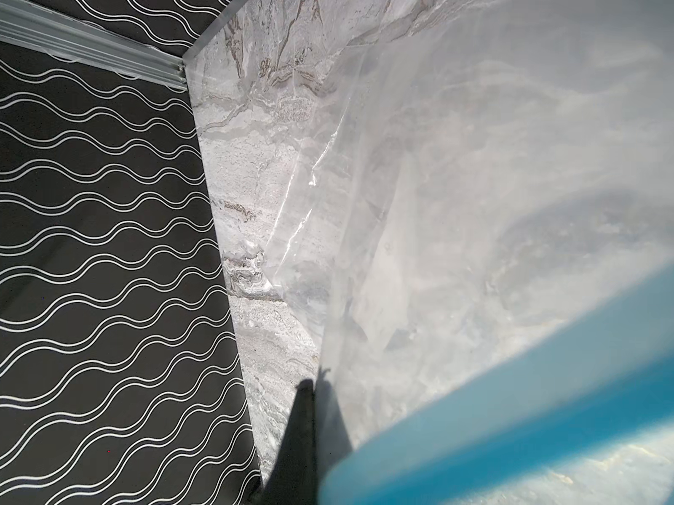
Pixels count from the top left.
Estimate the camera's range to the zipper at (534, 394). Use inches.
Approximately 9.6 inches.
Estimate the camera's range to the spot at pixel (441, 191). Use inches.
Approximately 10.0 inches.
Estimate the camera's range to the spot at pixel (247, 47). Use inches.
Approximately 13.7 inches.
Estimate the camera's range to the spot at pixel (342, 152). Use inches.
Approximately 11.8 inches.
Estimate the camera's range to the spot at pixel (196, 110). Use inches.
Approximately 16.7 inches.
Estimate the camera's range to the spot at pixel (299, 166). Use inches.
Approximately 13.1 inches.
How far is it from the spot at pixel (196, 110) over to the zipper at (534, 394) in inches?
Approximately 20.7 inches.
Verify: the spot at pixel (279, 475) has smaller depth from the camera than the spot at pixel (223, 441). Write 1 for yes and 0 for no.
1
